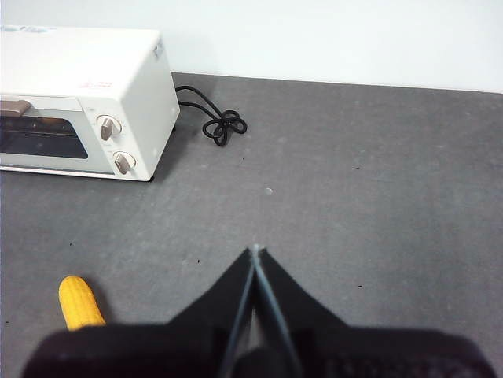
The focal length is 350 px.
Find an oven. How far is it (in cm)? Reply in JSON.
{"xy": [134, 79], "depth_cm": 53.9}
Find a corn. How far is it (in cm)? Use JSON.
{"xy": [80, 303], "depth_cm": 47.6}
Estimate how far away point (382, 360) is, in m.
0.052
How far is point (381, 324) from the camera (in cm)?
48.9
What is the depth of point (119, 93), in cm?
50.5
